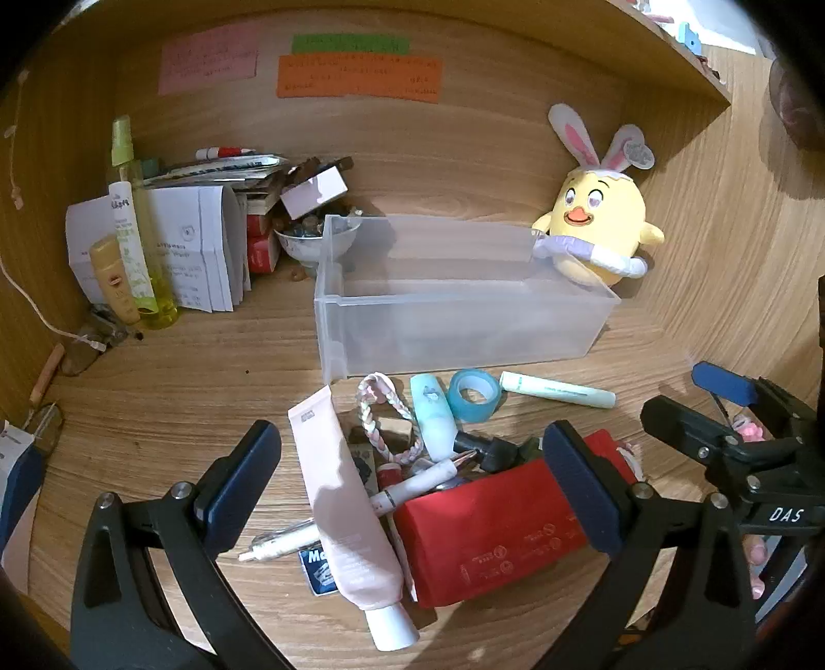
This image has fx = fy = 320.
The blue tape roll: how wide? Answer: 36 mm
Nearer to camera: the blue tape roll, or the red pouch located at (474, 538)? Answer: the red pouch
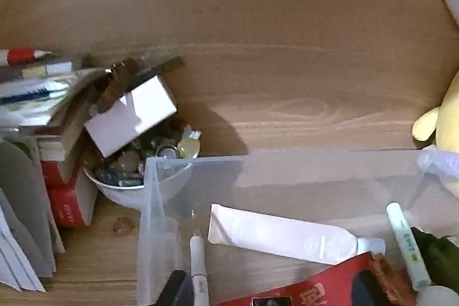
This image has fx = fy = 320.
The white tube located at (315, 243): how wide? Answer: 30 mm
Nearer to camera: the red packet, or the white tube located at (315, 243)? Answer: the red packet
